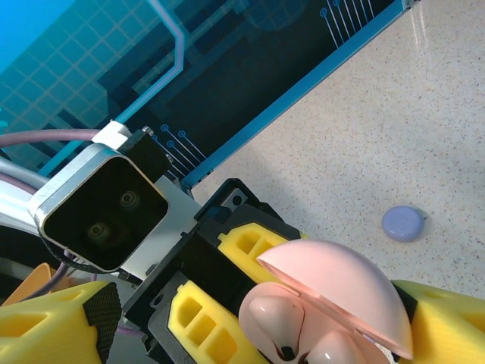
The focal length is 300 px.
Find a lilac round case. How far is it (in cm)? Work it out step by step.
Position in the image: (402, 223)
Edge pixels: (403, 206), (403, 241)
Span in the image = 241 - 206 = 35 px
Real span: about 4.7 cm
Distance = focal length * real span / span in the image = 300 * 4.7 / 35 = 40.3 cm
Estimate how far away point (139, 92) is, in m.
0.628
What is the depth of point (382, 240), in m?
0.406
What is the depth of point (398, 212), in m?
0.397
